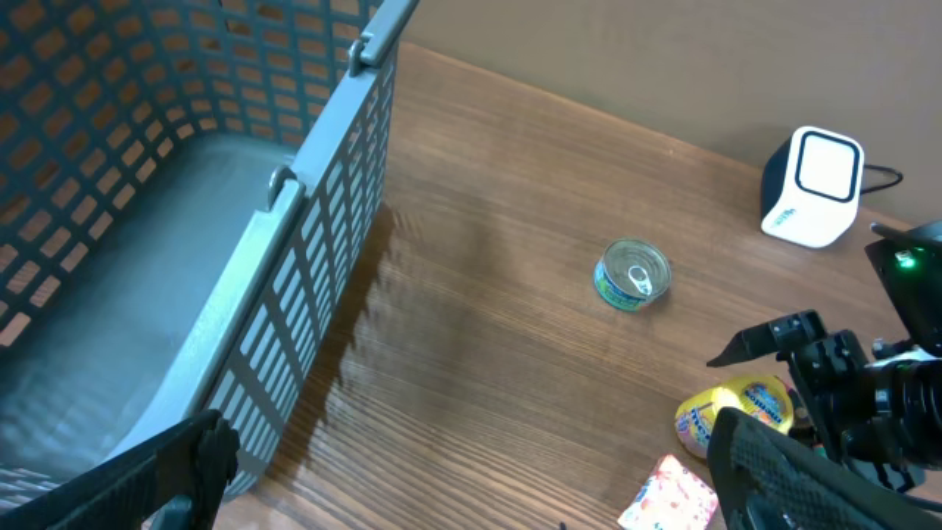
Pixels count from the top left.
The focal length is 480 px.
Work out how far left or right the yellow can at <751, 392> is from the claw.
Right by 0.226 meters
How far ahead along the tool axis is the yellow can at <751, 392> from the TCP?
Around 0.229 meters
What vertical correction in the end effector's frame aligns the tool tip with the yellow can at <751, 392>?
Down by 0.188 meters
